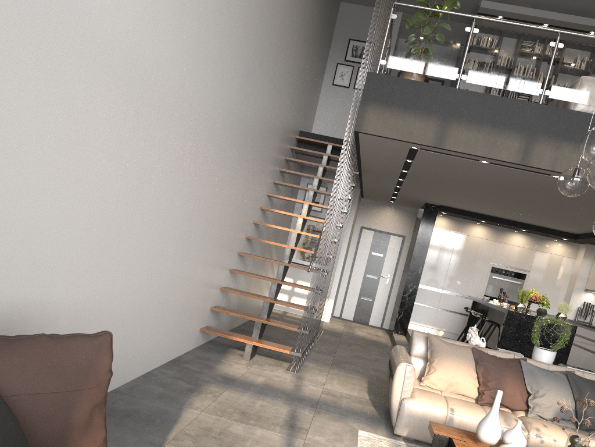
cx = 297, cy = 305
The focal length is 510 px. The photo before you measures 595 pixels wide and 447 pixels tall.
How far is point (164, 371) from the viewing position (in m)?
4.59

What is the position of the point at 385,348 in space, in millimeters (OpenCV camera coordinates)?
(1487, 707, 8594)

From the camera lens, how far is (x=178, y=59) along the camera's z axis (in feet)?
11.9

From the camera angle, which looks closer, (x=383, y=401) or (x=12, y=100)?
(x=12, y=100)

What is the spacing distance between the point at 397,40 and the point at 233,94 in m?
1.80

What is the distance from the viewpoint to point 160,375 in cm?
445

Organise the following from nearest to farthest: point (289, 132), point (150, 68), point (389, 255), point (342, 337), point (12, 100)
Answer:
point (12, 100)
point (150, 68)
point (289, 132)
point (342, 337)
point (389, 255)

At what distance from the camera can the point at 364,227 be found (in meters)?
11.0

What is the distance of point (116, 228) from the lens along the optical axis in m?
3.33

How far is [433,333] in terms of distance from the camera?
10034mm

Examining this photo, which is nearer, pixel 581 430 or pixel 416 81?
pixel 581 430

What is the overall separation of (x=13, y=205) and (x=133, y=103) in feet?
3.85

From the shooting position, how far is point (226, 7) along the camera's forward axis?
4.24 meters

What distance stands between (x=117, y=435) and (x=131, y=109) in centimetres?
201

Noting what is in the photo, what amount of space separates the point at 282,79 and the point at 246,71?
1656mm

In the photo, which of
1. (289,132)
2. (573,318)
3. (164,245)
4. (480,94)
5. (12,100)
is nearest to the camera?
(12,100)

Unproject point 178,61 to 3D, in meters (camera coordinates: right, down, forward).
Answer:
(-0.85, -1.74, 3.62)

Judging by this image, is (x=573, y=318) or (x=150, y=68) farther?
(x=573, y=318)

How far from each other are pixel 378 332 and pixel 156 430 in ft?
24.5

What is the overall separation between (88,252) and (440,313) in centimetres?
801

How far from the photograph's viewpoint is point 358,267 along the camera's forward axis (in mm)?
11131

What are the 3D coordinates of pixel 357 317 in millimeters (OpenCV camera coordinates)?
(1328, 244, 11231)

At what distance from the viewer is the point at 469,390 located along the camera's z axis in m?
4.55
